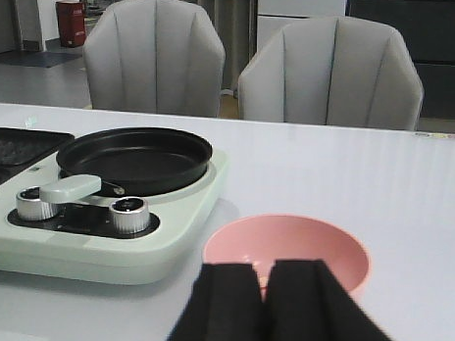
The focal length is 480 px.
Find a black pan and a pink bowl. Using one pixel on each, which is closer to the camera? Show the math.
Black pan: pixel (138, 162), depth ≈ 55.8 cm
Pink bowl: pixel (258, 240), depth ≈ 42.9 cm
Comparison: 42.9 < 55.8
Closer to the camera: pink bowl
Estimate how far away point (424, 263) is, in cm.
48.7
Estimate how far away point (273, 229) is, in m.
0.433
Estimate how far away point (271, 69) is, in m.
1.308
